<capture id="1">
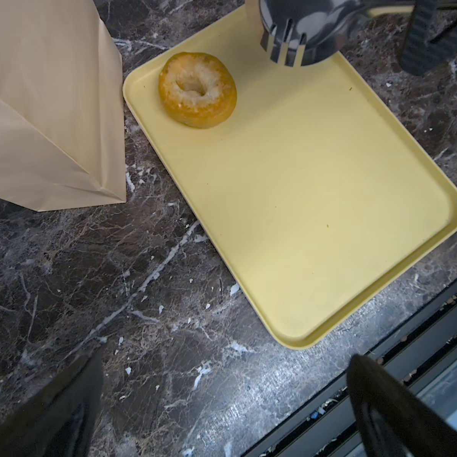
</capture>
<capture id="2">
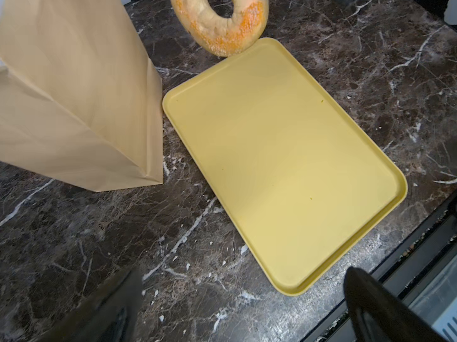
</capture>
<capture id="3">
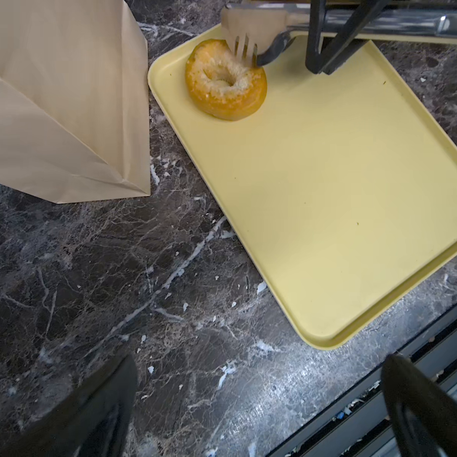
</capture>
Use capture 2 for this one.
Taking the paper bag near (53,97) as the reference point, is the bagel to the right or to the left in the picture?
right
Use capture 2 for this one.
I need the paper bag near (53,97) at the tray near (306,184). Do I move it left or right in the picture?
right
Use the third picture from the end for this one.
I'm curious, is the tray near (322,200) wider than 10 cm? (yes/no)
yes
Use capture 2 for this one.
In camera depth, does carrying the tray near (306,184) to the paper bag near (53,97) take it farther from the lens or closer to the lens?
closer
